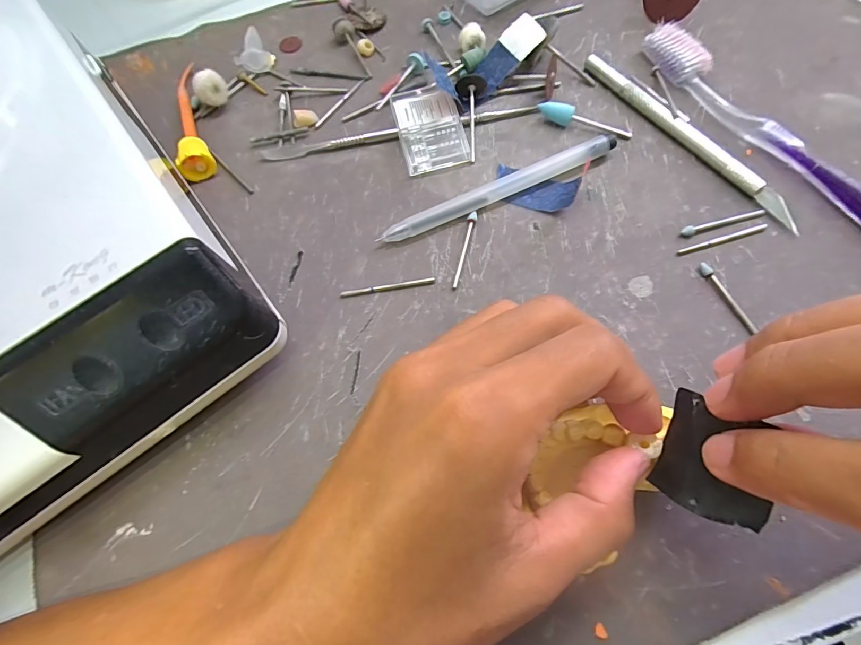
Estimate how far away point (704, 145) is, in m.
0.21
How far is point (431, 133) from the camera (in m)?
0.22
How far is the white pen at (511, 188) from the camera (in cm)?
20.8
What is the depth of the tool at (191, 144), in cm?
23.2
